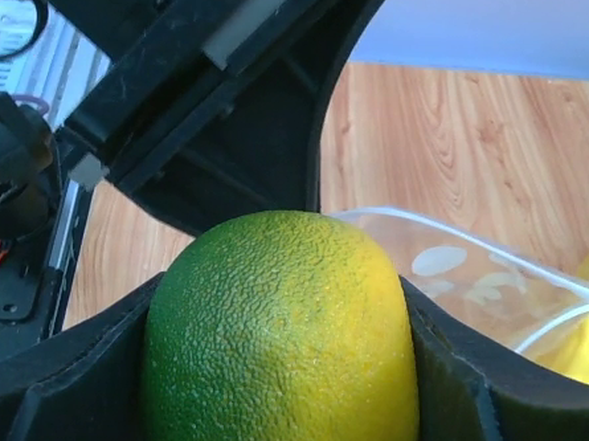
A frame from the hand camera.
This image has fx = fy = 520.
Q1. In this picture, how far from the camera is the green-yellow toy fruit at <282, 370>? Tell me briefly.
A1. That's 92 mm.

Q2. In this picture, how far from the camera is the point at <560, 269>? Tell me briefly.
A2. That's 516 mm.

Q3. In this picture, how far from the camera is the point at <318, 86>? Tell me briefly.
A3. That's 146 mm.

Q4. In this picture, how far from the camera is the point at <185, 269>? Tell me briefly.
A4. That's 110 mm.

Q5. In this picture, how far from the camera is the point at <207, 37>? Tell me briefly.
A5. That's 118 mm.

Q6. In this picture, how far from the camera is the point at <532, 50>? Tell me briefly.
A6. That's 696 mm.

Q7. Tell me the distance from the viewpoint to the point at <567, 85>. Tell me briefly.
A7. The point at <567, 85> sits about 665 mm away.

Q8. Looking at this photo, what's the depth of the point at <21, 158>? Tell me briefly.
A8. Roughly 375 mm from the viewpoint.

